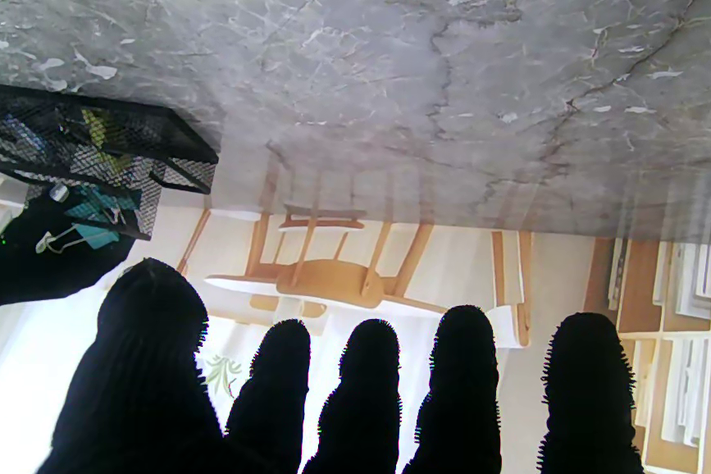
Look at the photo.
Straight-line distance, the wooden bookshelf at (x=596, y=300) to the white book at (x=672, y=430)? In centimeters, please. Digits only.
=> 13.7
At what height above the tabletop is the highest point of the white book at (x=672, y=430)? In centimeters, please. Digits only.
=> 18.5
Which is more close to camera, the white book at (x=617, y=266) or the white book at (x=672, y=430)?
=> white book at (x=672, y=430)
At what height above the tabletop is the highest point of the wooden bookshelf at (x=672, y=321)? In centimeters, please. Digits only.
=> 8.6
